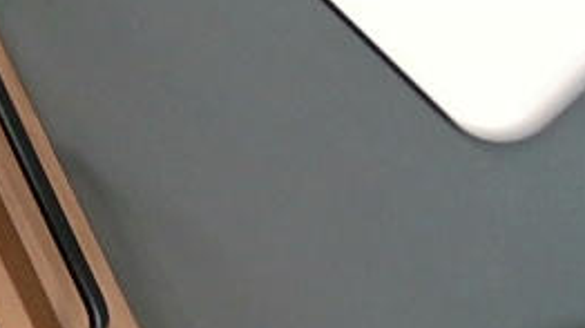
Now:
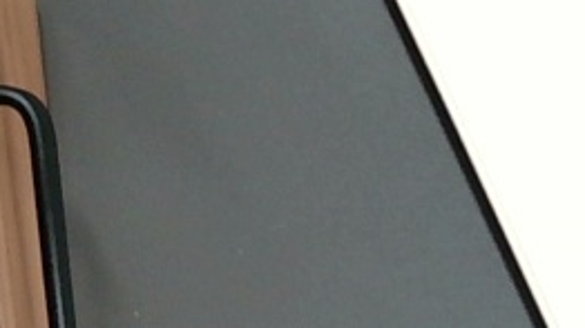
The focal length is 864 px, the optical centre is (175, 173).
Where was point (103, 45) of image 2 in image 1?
[43, 21]
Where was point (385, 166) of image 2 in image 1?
[272, 27]
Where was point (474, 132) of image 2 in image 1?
out of view
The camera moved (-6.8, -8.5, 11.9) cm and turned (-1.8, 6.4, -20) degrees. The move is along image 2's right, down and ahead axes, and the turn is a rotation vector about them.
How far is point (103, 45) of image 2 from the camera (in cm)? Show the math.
Match in image 1: (43, 21)
Lens distortion: small
Corrected for the turn = (43, 21) rotated by (1.8, -6.4, 20) degrees = (10, -64)
Disparity in y = -64 - 45 = -109 px
Pixels from centre = -64 - 173 = -237 px
Depth = (focal length × move down - pixels from centre × move ahead) / disparity = (864 × (-8.5) - (-237) × 11.9) / (-109) = (-7344 - (-2820.3)) / (-109) = -4523.7 / (-109) = 41.5 cm
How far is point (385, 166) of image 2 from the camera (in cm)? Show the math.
Match in image 1: (272, 27)
Lens distortion: small
Corrected for the turn = (272, 27) rotated by (1.8, -6.4, 20) degrees = (226, 26)
Disparity in x = 226 - 385 = -159 px
Pixels from centre = 226 - 175 = 51 px
Depth = (focal length × move right - pixels from centre × move ahead) / disparity = (864 × (-6.8) - 51 × 11.9) / (-159) = (-5875.2 - 606.9) / (-159) = -6482.1 / (-159) = 40.8 cm
